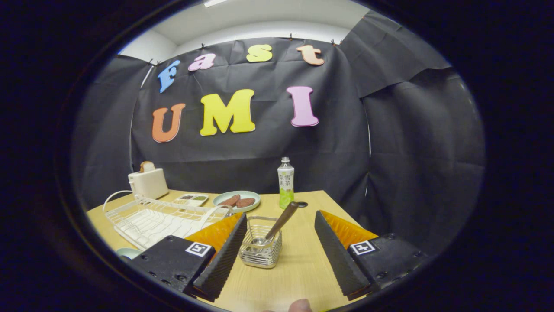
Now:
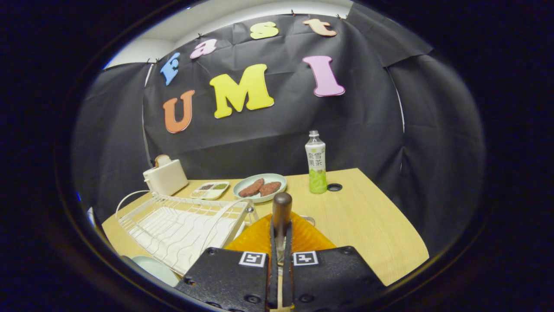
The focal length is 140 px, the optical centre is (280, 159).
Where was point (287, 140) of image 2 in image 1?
[263, 163]
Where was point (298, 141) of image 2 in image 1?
[273, 165]
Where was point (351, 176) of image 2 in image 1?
[317, 196]
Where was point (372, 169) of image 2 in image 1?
[338, 192]
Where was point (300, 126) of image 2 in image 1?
[276, 152]
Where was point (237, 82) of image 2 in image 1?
[225, 104]
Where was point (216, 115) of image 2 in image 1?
[202, 132]
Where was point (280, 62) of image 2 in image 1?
[266, 89]
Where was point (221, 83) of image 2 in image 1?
[211, 103]
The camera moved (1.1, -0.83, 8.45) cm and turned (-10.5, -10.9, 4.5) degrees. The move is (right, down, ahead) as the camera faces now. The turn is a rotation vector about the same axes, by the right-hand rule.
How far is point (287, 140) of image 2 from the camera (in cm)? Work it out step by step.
Match in image 1: (263, 163)
Lens distortion: small
Corrected for the turn = (263, 163) rotated by (10.5, 10.9, -4.5) degrees = (289, 137)
Shift in y = 137 − 140 = -3 px, too small to triangulate
Depth by eye ≈ 66.9 cm
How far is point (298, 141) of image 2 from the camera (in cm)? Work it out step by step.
Match in image 1: (273, 165)
Lens distortion: small
Corrected for the turn = (273, 165) rotated by (10.5, 10.9, -4.5) degrees = (299, 139)
Shift in y = 139 − 141 = -2 px, too small to triangulate
Depth by eye ≈ 66.2 cm
